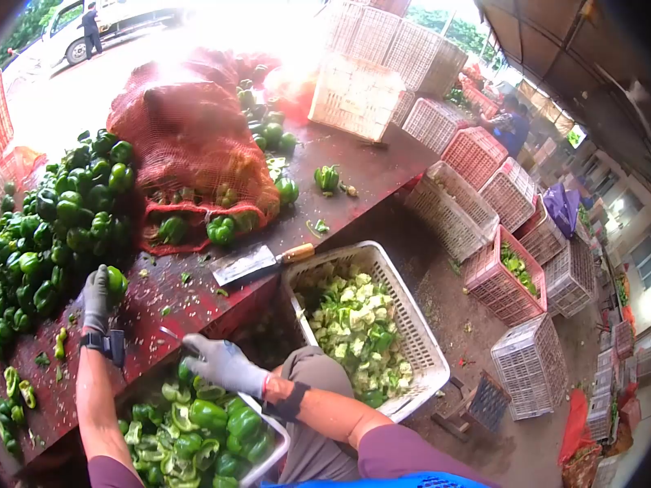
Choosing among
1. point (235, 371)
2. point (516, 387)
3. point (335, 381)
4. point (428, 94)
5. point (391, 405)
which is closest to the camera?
point (235, 371)

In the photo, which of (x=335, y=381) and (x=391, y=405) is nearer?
(x=335, y=381)

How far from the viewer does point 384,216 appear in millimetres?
1225

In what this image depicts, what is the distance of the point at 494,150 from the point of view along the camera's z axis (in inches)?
50.76

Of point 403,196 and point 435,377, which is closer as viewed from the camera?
point 435,377

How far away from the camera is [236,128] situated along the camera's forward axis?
592mm

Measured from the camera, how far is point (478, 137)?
1306mm

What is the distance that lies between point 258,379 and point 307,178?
25.41 inches

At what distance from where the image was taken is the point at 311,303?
72.9 cm

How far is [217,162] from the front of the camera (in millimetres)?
539

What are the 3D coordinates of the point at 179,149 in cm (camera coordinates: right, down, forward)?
(-35.9, -24.4, 51.8)

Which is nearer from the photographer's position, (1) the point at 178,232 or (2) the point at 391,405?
(1) the point at 178,232

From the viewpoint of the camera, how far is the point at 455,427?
76.0 cm

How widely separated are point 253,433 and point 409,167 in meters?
1.147

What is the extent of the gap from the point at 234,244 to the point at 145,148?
14.30 inches

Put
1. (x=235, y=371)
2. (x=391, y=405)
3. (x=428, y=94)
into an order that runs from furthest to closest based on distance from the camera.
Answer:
1. (x=428, y=94)
2. (x=391, y=405)
3. (x=235, y=371)

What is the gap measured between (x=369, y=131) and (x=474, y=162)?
838mm

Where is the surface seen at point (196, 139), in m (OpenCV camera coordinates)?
(-0.320, -0.271, 0.534)

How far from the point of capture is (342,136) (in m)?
1.006

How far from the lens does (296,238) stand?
26.08 inches

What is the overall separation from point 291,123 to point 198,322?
884 millimetres

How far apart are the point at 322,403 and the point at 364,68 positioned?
4.894 feet

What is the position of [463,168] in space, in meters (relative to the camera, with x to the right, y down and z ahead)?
(0.897, -0.500, 1.409)
